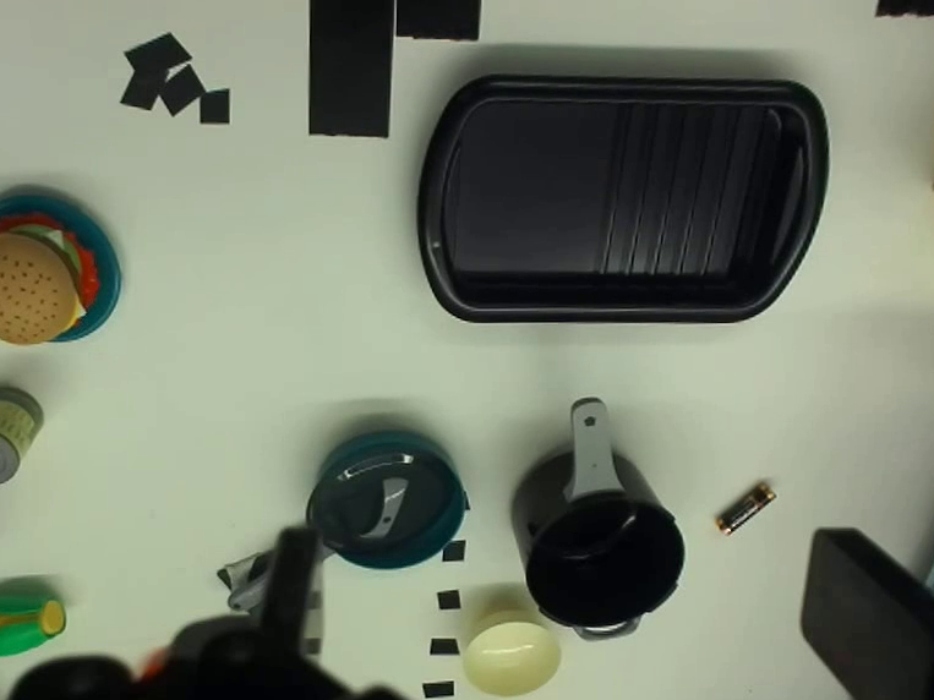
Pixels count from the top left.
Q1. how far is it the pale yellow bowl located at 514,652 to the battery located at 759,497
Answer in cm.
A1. It's about 23.4 cm.

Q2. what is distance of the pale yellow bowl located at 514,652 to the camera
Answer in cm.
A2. I'd say 75.7 cm.

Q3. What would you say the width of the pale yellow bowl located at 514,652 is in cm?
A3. Just about 8.0 cm.

